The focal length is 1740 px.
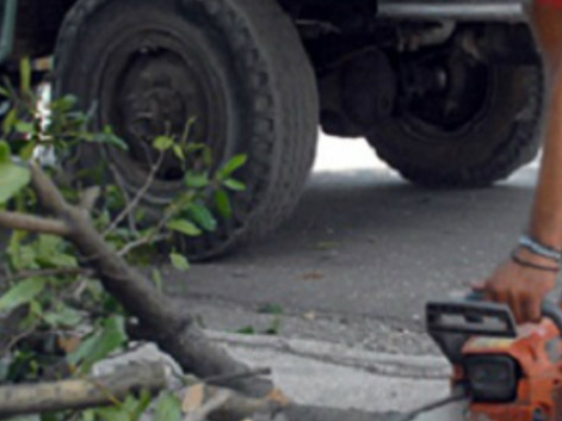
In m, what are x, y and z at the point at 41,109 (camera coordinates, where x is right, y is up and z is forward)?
(-0.58, 0.25, 4.22)

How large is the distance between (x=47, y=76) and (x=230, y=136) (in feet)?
3.72

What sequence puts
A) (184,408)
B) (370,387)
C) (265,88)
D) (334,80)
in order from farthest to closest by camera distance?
(334,80)
(265,88)
(370,387)
(184,408)

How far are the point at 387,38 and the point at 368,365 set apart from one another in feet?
7.43

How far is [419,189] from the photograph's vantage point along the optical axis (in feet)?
25.3

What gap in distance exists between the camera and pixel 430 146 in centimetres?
757

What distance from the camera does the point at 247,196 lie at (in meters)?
5.81

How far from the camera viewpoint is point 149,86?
6.07 metres

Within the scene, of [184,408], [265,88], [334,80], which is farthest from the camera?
[334,80]

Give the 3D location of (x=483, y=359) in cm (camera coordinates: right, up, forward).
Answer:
(36, -27, 312)

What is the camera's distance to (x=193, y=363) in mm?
3322

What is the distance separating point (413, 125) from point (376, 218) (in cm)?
73

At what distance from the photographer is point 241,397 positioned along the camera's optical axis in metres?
3.09

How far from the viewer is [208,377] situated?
128 inches

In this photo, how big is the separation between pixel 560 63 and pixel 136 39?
3.05 meters

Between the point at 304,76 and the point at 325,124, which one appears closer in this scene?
the point at 304,76

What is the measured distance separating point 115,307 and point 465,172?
4264mm

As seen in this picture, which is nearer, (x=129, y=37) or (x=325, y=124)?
(x=129, y=37)

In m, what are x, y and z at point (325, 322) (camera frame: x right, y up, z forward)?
(0.13, -0.33, 5.13)

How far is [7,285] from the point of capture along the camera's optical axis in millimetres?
3196

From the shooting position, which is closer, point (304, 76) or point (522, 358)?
point (522, 358)

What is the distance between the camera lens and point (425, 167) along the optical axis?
7609mm

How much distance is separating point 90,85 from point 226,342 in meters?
1.83
